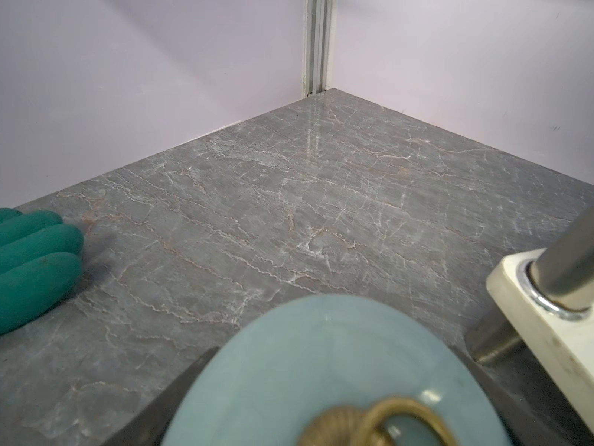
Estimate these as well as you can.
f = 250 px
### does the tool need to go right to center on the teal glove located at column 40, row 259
No.

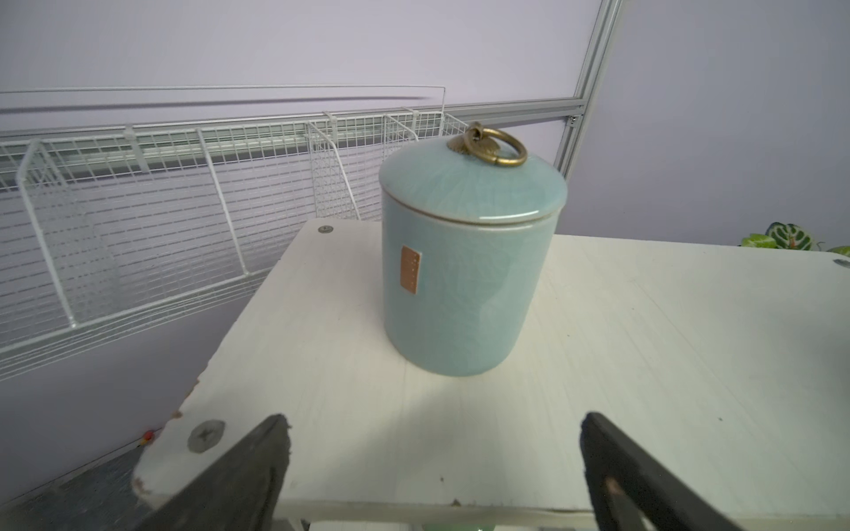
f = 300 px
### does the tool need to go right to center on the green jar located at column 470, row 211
Yes.

